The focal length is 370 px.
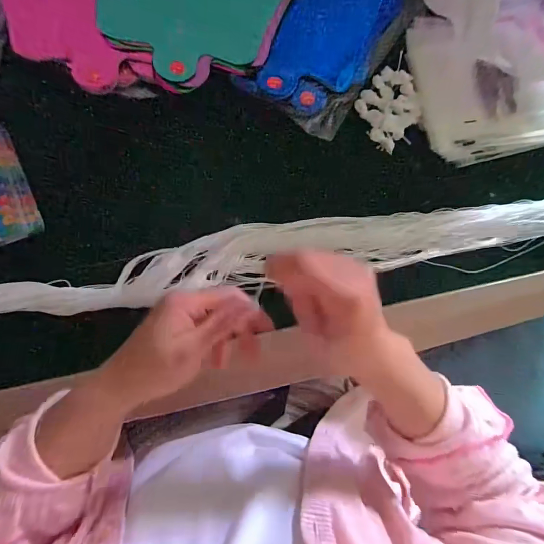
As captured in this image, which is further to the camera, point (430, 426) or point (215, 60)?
point (215, 60)

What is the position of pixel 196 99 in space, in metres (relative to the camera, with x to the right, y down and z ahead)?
(-0.083, -0.188, 0.400)

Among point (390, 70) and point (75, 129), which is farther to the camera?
point (390, 70)

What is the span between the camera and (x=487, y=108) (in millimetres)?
443

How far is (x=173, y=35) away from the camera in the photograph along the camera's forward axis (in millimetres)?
386

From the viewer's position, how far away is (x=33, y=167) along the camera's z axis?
0.37 m

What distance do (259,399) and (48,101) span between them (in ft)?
1.27

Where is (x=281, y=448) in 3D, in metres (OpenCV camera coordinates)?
(0.009, 0.171, 0.356)

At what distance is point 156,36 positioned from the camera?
0.39m

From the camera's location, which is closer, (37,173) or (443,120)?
(37,173)

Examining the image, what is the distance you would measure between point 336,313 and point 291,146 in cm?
26.2

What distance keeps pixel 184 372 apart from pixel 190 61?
323 millimetres

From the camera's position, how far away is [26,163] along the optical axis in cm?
36.6

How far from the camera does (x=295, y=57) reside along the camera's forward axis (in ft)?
1.34

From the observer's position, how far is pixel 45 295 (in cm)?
37.0

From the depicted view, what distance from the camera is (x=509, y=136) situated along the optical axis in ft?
1.46

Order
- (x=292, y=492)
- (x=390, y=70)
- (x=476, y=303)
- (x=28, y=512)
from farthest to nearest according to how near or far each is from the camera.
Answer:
(x=476, y=303), (x=390, y=70), (x=292, y=492), (x=28, y=512)

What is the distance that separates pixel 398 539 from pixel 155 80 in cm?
46.5

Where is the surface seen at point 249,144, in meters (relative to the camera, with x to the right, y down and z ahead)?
(-0.026, -0.148, 0.424)

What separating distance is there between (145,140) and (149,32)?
11.0 centimetres

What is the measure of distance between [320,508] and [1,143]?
431mm

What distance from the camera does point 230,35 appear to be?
39.4 centimetres

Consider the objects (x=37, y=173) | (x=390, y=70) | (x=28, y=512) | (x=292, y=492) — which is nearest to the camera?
(x=28, y=512)
